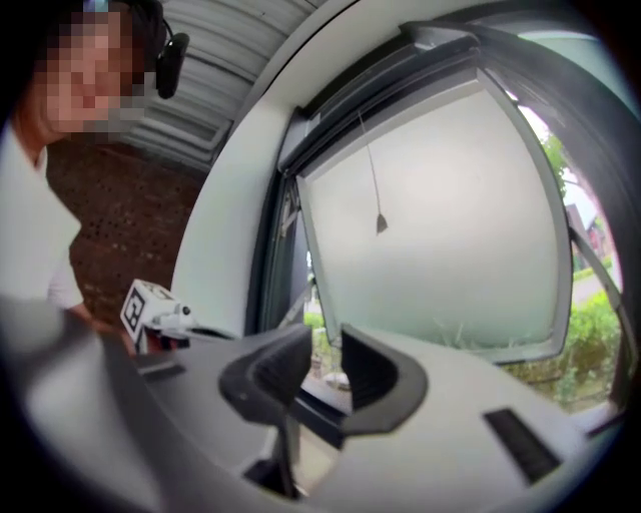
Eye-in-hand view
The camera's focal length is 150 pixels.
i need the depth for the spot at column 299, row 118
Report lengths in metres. Approximately 0.842 metres.
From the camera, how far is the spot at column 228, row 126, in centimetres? Approximately 104.2 centimetres.
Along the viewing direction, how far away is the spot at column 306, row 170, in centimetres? Approximately 61.6 centimetres.
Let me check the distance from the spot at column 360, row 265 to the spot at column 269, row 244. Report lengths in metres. Approximately 0.329 metres.
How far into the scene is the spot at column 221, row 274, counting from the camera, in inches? Approximately 17.3 inches.
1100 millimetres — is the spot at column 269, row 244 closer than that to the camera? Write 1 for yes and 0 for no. 1
